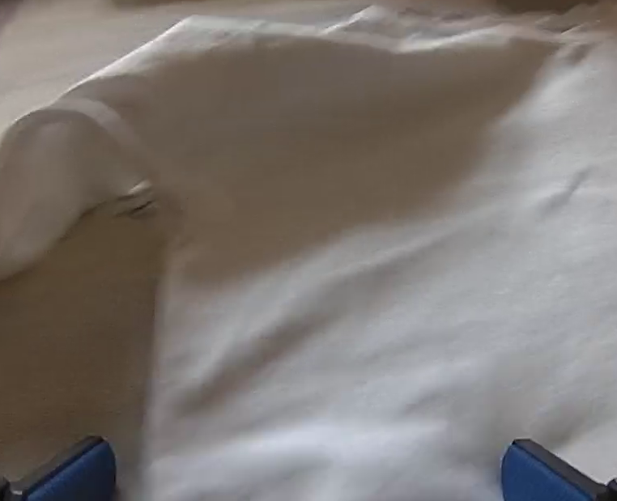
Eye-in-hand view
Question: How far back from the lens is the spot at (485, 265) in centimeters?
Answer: 19.8 cm.

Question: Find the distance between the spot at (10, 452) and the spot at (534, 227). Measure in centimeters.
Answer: 19.1 cm.

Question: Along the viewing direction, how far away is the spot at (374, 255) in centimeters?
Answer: 20.2 cm.

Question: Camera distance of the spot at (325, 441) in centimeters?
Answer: 15.1 cm.

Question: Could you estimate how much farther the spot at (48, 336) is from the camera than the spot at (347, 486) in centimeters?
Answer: 3.6 cm.

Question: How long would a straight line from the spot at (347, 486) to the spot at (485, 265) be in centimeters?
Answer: 9.3 cm.

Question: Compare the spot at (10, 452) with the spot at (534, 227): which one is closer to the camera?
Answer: The spot at (10, 452).

